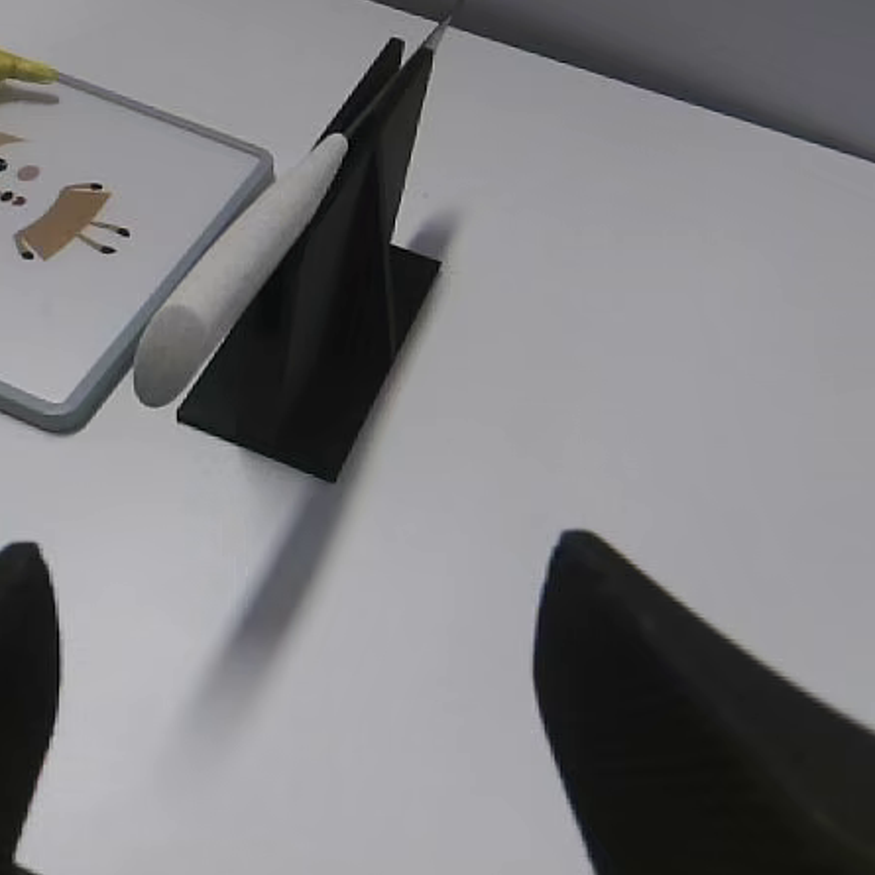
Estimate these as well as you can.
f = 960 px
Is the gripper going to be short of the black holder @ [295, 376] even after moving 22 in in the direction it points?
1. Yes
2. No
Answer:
2
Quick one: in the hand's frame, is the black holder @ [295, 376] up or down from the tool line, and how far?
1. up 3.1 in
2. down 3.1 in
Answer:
2
